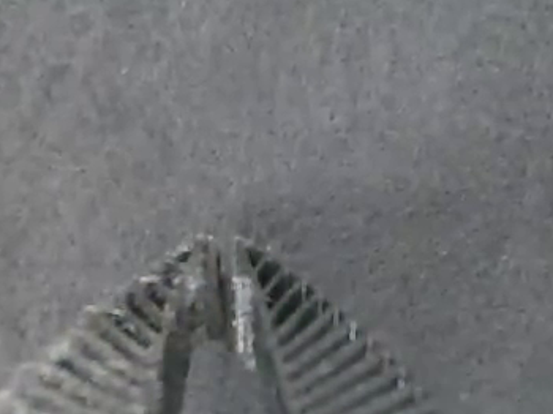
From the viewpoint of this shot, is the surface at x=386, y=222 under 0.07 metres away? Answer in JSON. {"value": false}
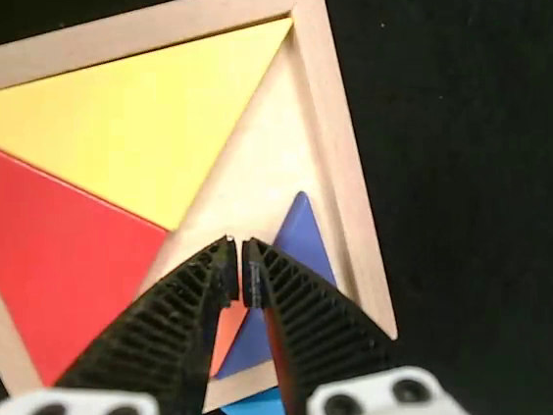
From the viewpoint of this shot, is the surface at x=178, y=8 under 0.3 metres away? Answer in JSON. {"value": true}
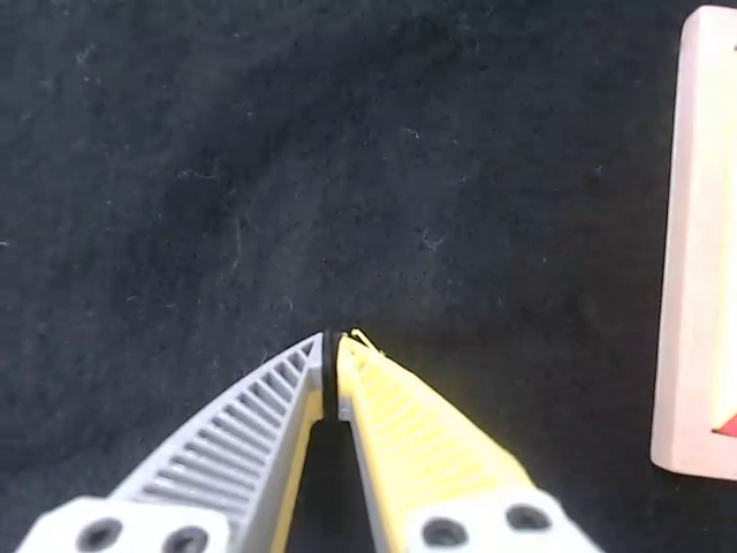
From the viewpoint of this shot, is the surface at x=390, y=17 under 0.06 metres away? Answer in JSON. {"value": false}
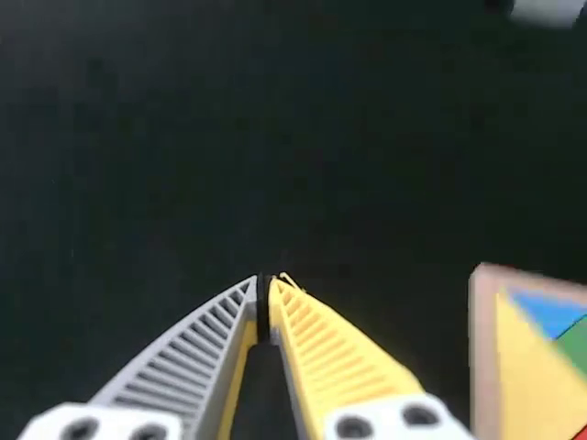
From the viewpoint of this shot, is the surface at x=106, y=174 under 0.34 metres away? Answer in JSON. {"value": true}
